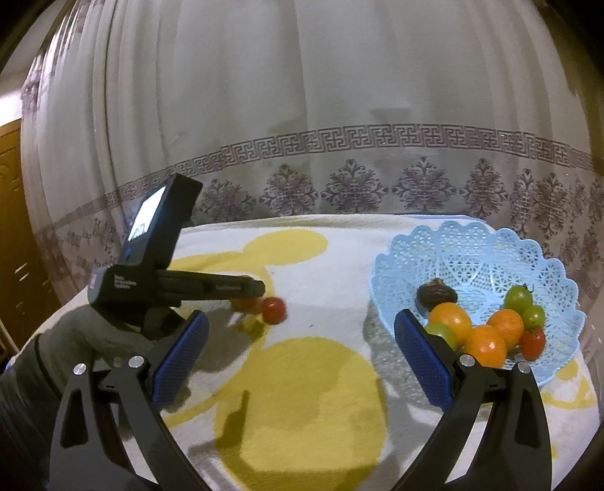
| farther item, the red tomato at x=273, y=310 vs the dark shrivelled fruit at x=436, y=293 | red tomato |
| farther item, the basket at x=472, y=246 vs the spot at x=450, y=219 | spot at x=450, y=219 |
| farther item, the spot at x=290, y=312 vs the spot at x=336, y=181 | spot at x=336, y=181 |
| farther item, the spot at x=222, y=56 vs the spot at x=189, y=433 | spot at x=222, y=56 |
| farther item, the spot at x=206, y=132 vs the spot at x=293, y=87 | spot at x=206, y=132 |
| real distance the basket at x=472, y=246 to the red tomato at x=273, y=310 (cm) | 24.0 |
